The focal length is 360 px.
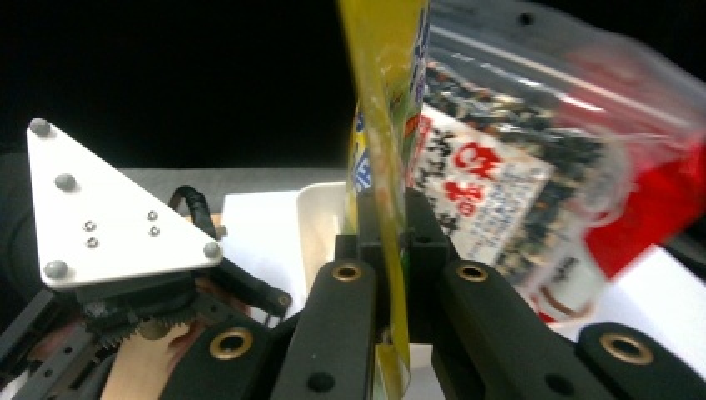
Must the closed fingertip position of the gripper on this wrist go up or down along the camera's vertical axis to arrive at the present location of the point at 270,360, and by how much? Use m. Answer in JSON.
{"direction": "down", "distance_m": 0.018}

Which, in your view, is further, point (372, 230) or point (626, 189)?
point (626, 189)

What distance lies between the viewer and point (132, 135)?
47.27 inches

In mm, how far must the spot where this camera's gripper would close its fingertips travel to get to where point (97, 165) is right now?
130

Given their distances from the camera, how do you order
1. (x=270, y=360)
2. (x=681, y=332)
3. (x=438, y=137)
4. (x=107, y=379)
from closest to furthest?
(x=270, y=360) < (x=438, y=137) < (x=107, y=379) < (x=681, y=332)

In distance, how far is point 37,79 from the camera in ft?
3.464

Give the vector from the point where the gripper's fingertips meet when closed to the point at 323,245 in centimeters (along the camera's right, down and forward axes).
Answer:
(-3.6, 3.8, 23.4)

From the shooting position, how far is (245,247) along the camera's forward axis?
38.3 centimetres

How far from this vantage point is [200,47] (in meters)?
1.040

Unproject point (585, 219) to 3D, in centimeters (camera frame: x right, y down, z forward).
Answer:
(14.0, 1.2, 21.7)

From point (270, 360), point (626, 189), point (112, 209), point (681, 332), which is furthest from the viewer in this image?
point (681, 332)

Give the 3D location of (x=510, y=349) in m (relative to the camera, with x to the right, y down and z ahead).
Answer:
(0.023, 0.022, 0.052)

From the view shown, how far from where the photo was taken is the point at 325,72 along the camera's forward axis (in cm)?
112.3

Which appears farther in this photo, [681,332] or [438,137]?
[681,332]

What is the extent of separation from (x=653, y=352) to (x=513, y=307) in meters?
0.019

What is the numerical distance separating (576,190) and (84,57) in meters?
1.280

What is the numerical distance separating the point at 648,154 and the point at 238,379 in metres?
0.226

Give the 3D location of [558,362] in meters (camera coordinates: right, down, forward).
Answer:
(0.028, 0.022, 0.049)

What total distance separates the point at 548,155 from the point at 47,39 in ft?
4.260

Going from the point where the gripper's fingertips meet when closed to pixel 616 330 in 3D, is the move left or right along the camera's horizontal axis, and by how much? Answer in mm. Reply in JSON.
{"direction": "right", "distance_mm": 33}

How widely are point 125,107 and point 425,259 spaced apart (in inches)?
51.85

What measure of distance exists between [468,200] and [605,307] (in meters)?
0.216

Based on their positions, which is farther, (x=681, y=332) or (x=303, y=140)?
(x=303, y=140)

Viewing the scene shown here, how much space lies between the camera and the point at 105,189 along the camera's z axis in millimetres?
155

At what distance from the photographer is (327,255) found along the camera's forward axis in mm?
347

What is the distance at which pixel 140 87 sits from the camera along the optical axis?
1098 millimetres

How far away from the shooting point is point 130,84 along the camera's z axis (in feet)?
3.568
